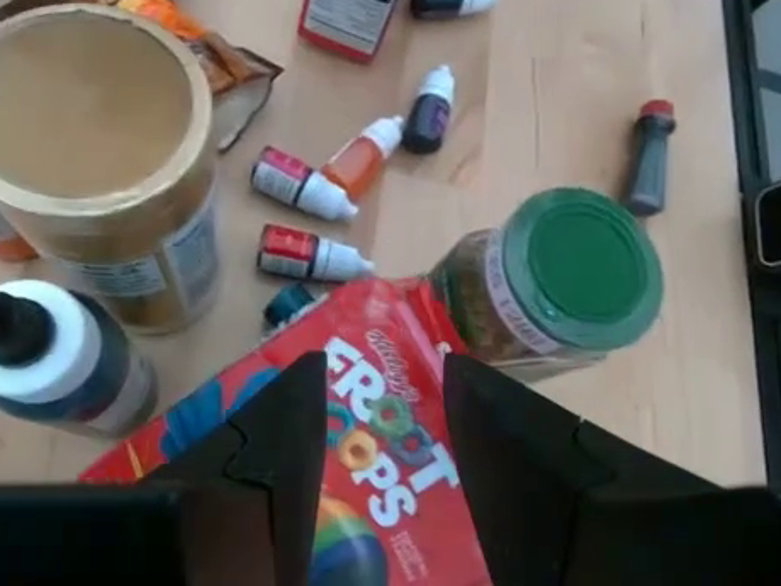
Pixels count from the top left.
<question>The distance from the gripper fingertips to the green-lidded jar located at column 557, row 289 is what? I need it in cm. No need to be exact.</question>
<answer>5</answer>
